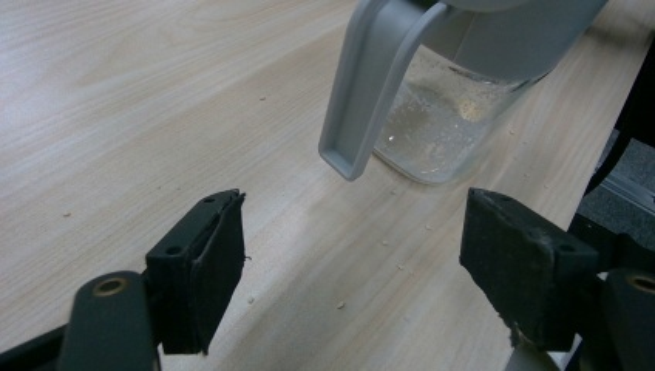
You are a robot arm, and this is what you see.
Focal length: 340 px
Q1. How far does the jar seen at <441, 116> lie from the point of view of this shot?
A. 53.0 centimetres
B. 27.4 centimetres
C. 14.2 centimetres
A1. C

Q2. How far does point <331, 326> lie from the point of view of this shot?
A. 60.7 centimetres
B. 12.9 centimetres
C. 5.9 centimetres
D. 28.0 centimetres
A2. B

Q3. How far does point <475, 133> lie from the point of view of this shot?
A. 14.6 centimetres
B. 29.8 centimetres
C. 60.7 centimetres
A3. A

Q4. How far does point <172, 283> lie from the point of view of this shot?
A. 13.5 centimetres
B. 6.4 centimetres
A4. B

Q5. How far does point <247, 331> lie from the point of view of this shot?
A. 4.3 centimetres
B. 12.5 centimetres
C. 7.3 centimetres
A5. B

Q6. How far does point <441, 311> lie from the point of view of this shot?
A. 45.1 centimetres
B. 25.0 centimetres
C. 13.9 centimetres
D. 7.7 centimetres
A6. C

